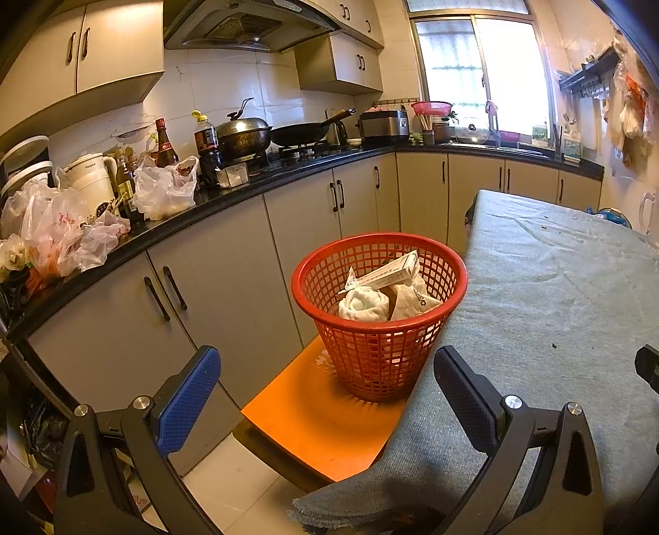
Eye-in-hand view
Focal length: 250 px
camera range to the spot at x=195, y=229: 57.0 centimetres
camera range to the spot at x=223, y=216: 63.5 centimetres
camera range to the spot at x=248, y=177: 72.3 centimetres
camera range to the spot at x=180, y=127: 85.5 centimetres
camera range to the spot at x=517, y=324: 17.9 centimetres
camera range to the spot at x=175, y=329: 56.4 centimetres
